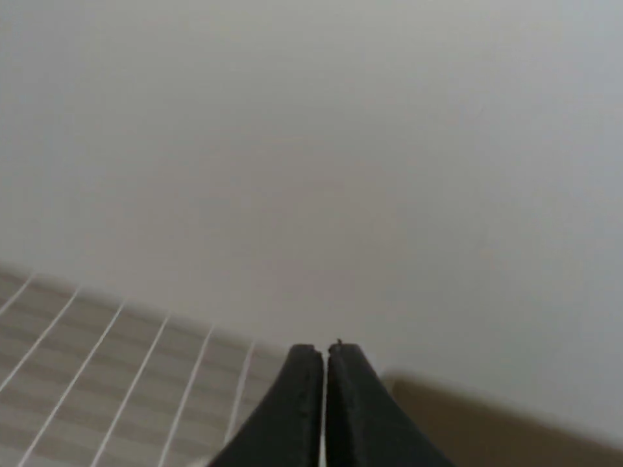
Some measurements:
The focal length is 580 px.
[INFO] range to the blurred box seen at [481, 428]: 552 millimetres
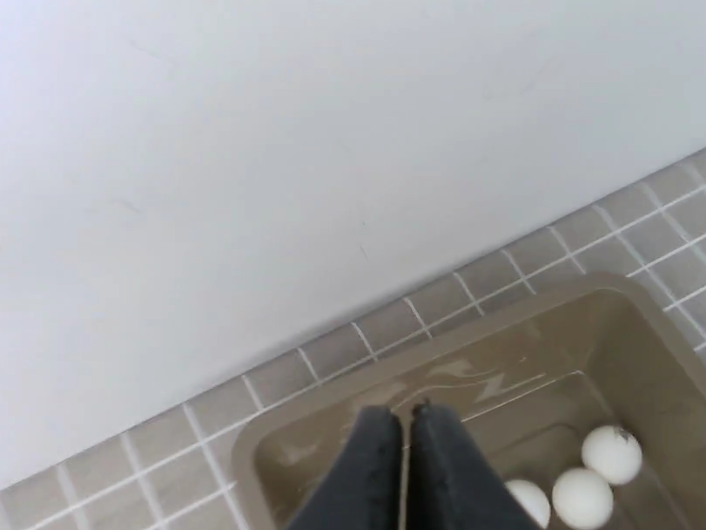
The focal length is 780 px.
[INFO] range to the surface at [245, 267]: 490 millimetres
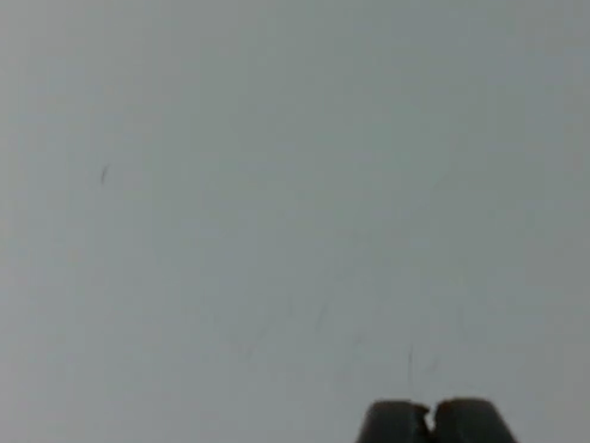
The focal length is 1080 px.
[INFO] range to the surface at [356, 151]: 503 millimetres
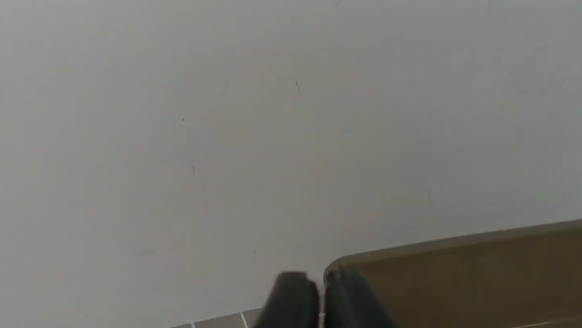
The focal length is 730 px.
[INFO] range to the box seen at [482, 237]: 644 millimetres
